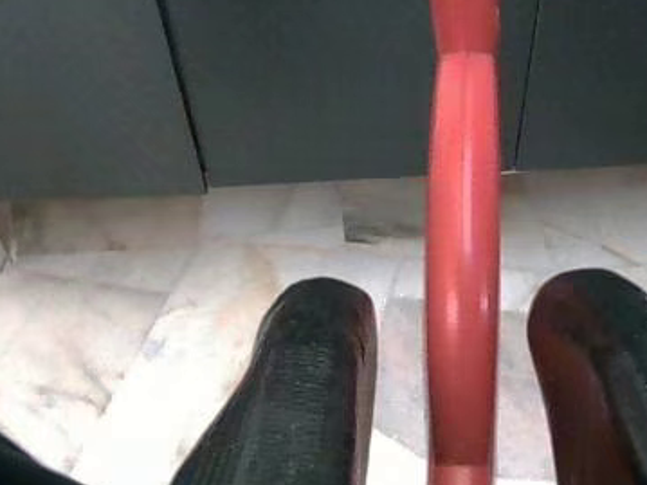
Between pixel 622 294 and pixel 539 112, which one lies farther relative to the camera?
pixel 539 112

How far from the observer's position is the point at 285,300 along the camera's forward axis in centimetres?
9.5

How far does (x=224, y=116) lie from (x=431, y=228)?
0.768 meters

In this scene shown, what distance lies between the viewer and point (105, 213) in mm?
1169

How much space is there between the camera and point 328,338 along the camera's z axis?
8.3 cm

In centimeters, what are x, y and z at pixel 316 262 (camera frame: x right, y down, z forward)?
(-0.9, 3.1, 106.8)

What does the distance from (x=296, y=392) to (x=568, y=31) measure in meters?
0.770

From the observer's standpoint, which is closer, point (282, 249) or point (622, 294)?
point (622, 294)

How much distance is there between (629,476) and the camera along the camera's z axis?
6.2cm

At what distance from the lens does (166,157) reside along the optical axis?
34.78 inches

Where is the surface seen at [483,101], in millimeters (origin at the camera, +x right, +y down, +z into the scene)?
(22, -19, 100)

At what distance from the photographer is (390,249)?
1072 mm

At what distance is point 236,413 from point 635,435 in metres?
0.037

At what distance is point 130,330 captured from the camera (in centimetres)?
101.5

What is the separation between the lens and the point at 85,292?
1065mm

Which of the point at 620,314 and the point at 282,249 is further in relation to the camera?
the point at 282,249

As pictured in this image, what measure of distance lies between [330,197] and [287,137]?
0.303 m

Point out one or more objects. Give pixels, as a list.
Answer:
- red hanger [458, 375]
